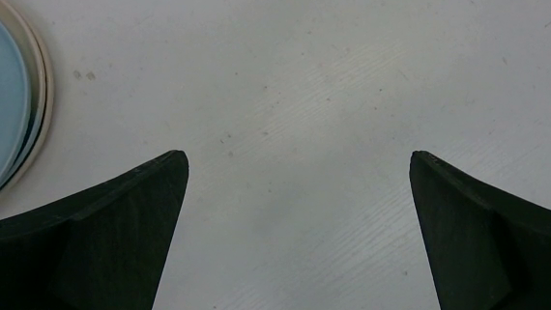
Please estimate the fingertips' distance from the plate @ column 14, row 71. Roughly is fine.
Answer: It's 0.27 m.
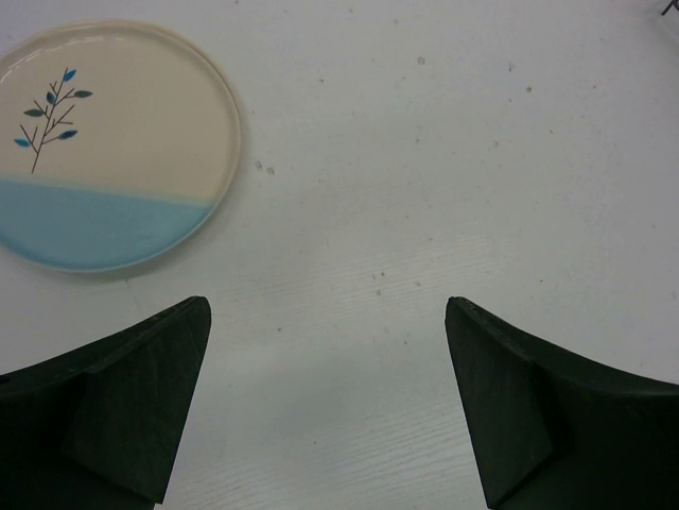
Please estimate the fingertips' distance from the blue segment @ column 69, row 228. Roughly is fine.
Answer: It's 0.26 m.
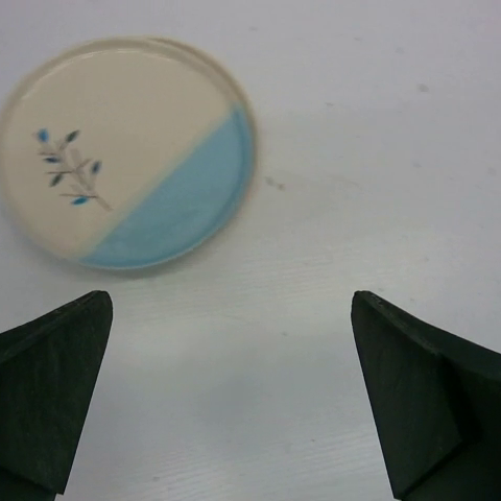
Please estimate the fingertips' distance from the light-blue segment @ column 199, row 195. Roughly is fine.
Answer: It's 0.22 m.
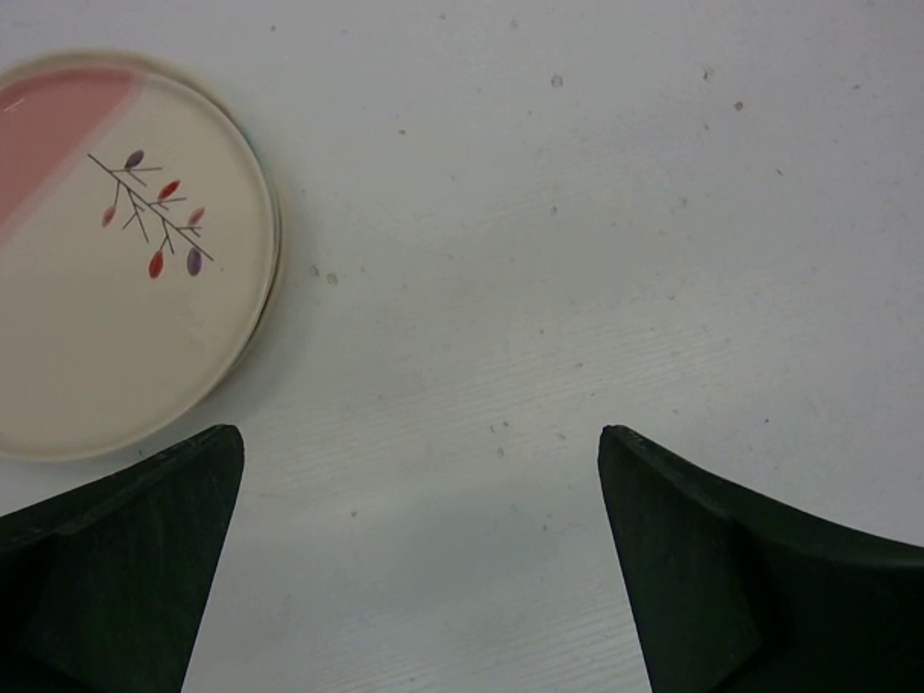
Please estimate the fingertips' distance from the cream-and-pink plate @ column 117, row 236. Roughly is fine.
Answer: It's 0.24 m.
